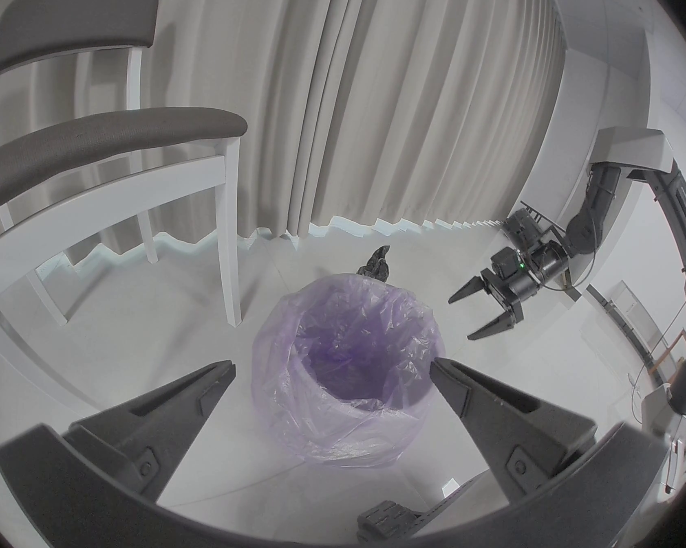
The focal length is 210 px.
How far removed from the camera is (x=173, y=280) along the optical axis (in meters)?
0.505

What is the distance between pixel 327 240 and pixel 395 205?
1.401 ft

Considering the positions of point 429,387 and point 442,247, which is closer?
point 429,387

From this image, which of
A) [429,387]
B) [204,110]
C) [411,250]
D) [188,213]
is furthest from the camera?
[411,250]

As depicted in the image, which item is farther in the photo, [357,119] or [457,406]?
[357,119]

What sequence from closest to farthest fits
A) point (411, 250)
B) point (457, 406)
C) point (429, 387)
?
1. point (457, 406)
2. point (429, 387)
3. point (411, 250)

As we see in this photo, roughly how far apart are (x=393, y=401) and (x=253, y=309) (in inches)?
17.32

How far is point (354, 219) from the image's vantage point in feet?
3.303

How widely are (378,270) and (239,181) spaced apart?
0.508 meters

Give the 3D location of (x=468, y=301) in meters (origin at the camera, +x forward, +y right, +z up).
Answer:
(0.839, 0.538, -0.120)

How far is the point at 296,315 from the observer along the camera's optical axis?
266 millimetres

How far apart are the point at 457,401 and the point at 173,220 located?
2.632 feet

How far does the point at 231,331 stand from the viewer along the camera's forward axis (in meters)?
0.463

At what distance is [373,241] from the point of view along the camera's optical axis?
1011 millimetres

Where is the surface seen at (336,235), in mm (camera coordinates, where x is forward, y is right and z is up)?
(957, -28, 177)

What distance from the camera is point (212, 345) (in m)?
0.420

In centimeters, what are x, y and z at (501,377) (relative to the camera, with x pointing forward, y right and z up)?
(55.7, 50.9, -33.5)

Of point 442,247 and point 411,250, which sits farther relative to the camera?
point 442,247

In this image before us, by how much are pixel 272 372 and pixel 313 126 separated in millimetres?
655

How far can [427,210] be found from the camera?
1192 mm

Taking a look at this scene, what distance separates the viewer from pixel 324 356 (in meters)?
0.392

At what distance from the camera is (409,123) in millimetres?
733

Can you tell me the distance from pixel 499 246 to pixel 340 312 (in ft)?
6.215
